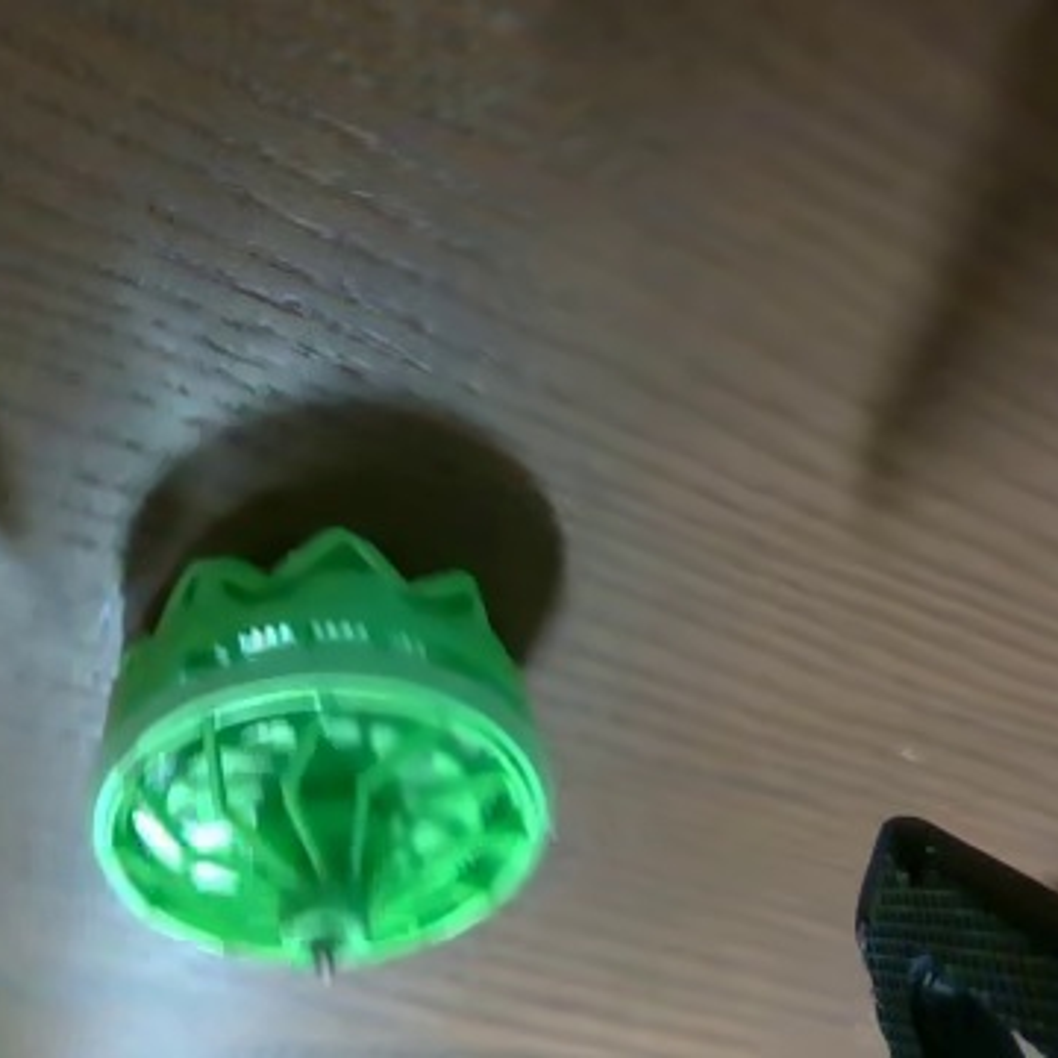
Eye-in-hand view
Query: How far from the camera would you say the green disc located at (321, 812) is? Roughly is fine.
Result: Roughly 0.10 m from the viewpoint.
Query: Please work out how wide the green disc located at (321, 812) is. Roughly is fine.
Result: roughly 0.05 m
